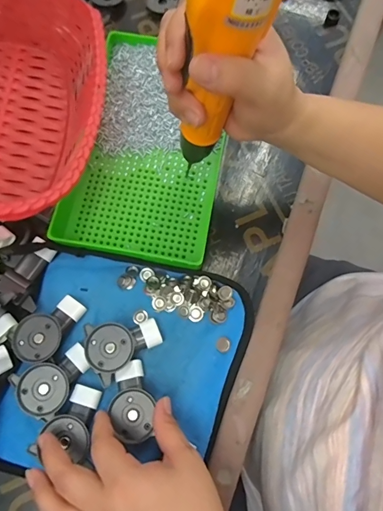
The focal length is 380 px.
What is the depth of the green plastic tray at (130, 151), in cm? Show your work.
Edges: (154, 37), (112, 253)
Real size ≈ 22.8 cm
Size in pixels = sqrt((154 - 112)^2 + (253 - 37)^2) = 220 px
Distance from the camera = focal length * real size / size in pixels = 380 * 22.8 / 220 = 39.4 cm
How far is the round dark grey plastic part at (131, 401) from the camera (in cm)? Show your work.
Edges: (119, 370), (144, 441)
Real size ≈ 6.6 cm
Size in pixels = sqrt((144 - 119)^2 + (441 - 370)^2) = 75 px
Distance from the camera = focal length * real size / size in pixels = 380 * 6.6 / 75 = 33.4 cm
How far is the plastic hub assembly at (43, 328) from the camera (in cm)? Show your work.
Edges: (69, 294), (20, 360)
Real size ≈ 7.5 cm
Size in pixels = sqrt((69 - 20)^2 + (360 - 294)^2) = 82 px
Distance from the camera = focal length * real size / size in pixels = 380 * 7.5 / 82 = 34.8 cm
